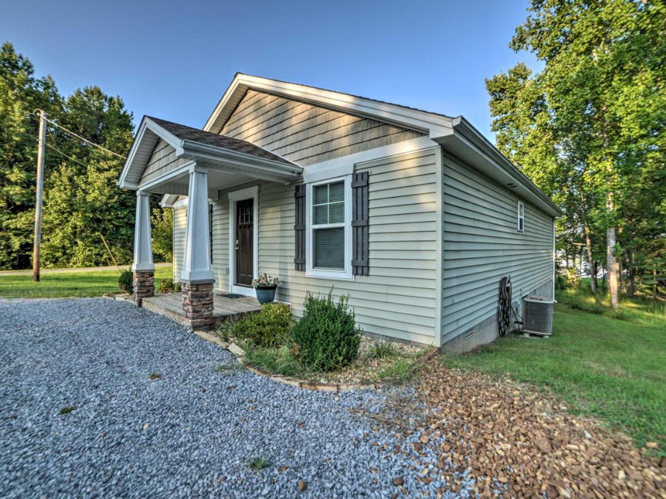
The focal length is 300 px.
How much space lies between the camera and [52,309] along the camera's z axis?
673 cm

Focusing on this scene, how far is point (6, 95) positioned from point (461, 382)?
80.5ft

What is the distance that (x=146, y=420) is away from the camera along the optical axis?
249cm

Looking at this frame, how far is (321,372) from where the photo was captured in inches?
132

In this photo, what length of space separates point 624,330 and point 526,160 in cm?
814

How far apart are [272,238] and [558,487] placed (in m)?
5.52

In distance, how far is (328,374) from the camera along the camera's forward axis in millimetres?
3319

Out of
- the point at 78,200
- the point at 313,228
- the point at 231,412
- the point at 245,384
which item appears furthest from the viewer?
the point at 78,200

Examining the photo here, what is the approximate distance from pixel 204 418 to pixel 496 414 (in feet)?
7.88

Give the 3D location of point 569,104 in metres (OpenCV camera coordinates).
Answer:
(8.63, -5.27, 10.54)

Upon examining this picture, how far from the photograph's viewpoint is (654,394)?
2754 millimetres

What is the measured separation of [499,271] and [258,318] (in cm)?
511

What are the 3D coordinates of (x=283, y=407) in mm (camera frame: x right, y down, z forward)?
(-432, 1406, 2675)

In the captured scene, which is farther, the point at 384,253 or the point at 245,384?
the point at 384,253

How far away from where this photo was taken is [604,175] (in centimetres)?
1008

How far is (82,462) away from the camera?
199cm

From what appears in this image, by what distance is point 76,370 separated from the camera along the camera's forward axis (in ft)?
11.6

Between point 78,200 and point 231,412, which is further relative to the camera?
point 78,200

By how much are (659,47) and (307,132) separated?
11.3 metres

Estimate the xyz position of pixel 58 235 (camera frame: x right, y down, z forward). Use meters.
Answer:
(-14.90, -0.79, 16.85)

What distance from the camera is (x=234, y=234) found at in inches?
290

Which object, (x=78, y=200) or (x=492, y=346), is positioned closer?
(x=492, y=346)

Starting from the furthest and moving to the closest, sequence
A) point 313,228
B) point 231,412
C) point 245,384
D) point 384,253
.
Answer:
1. point 313,228
2. point 384,253
3. point 245,384
4. point 231,412
